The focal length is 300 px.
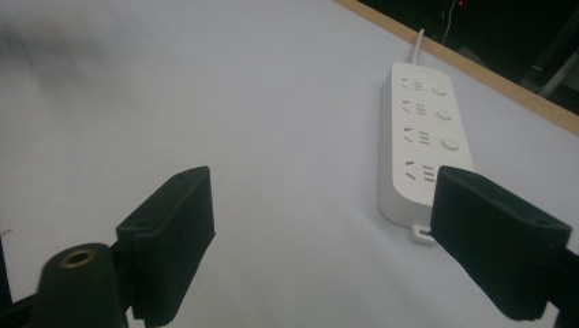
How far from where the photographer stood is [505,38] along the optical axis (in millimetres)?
1529

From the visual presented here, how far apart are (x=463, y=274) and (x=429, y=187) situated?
2.49 inches

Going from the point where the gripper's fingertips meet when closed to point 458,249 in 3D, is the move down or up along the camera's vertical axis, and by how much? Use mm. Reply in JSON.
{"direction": "down", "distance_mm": 17}

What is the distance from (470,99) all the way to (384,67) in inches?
4.33

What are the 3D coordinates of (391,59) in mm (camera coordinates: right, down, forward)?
(140, -144, 403)

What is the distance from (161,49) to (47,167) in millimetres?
193

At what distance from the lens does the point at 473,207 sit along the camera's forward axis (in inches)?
3.20

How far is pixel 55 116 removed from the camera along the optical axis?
10.14 inches

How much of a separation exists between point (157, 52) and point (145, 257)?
1.136 ft

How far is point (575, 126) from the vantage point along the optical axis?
1.237 ft

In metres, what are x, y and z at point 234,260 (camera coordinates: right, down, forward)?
(-0.035, 0.062, 0.192)

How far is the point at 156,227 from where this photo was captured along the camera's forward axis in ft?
0.210

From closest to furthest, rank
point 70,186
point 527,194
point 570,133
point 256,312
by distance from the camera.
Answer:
point 256,312
point 70,186
point 527,194
point 570,133

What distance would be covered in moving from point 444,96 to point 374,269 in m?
0.197

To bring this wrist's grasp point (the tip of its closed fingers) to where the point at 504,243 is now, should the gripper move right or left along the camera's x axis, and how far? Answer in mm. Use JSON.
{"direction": "right", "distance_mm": 44}

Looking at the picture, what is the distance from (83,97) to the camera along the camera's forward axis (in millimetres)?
278

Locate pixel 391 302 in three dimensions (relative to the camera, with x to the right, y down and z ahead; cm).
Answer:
(6.5, 8.7, 18.6)

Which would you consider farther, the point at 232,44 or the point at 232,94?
the point at 232,44

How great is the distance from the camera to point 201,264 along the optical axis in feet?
0.617

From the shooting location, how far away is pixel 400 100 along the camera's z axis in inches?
11.06

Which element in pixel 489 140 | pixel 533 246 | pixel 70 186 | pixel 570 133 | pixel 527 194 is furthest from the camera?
pixel 570 133

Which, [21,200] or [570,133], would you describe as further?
[570,133]

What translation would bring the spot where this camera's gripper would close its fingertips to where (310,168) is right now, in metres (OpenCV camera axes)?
(0.010, -0.005, 0.142)

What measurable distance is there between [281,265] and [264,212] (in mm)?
42

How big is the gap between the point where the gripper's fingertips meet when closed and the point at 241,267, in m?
0.104

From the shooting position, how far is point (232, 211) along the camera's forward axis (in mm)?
217

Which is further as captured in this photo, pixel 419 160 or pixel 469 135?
pixel 469 135
